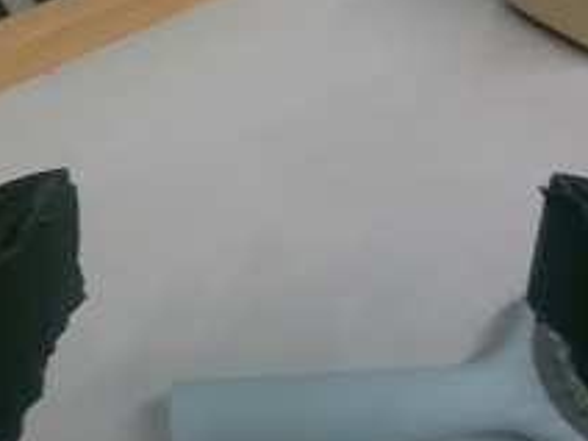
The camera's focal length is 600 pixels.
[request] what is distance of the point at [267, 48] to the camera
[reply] That's 31.2 cm.
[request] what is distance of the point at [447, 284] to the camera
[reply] That's 22.9 cm.
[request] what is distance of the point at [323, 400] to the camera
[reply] That's 17.8 cm.
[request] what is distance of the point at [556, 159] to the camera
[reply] That's 26.4 cm.
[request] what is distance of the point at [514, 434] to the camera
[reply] That's 19.7 cm.
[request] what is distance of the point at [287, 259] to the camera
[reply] That's 23.5 cm.
